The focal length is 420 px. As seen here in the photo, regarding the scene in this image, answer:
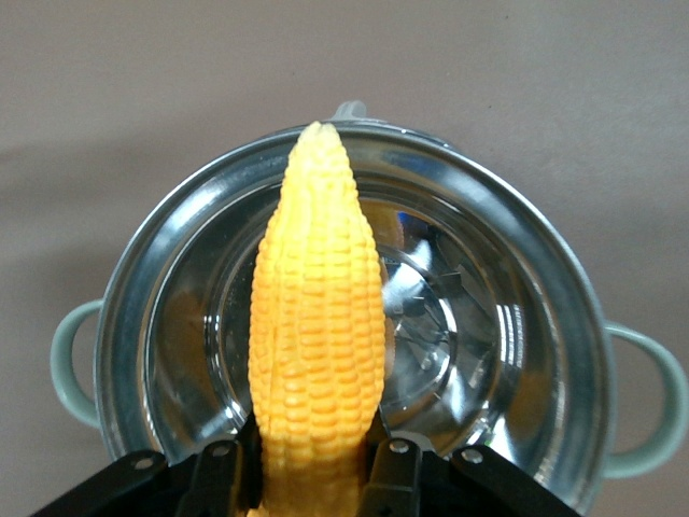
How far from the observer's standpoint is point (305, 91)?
0.311 metres

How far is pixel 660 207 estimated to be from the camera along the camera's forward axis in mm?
285

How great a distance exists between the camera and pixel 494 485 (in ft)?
0.320

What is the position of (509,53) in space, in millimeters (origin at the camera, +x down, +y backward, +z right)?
(-146, -291, 114)

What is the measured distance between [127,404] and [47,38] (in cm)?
33.1

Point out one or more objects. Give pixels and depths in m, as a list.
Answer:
- shiny bowl (517, 324): 0.190 m
- cob (314, 335): 0.123 m

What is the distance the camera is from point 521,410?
7.33 inches

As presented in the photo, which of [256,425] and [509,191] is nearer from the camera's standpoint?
[256,425]

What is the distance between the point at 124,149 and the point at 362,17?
0.213 m

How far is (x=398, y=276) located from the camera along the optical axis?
0.238 metres

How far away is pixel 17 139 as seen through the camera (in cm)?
34.8

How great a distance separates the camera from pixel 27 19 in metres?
0.338

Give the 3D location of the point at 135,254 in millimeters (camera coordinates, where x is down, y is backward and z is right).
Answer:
(-2, -165, -84)

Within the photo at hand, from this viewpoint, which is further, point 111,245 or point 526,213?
point 111,245

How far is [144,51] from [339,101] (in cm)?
16.3

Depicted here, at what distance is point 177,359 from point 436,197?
0.133 metres

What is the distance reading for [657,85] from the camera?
280 millimetres

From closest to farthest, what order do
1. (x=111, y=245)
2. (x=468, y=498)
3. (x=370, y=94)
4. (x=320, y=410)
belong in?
(x=468, y=498)
(x=320, y=410)
(x=370, y=94)
(x=111, y=245)
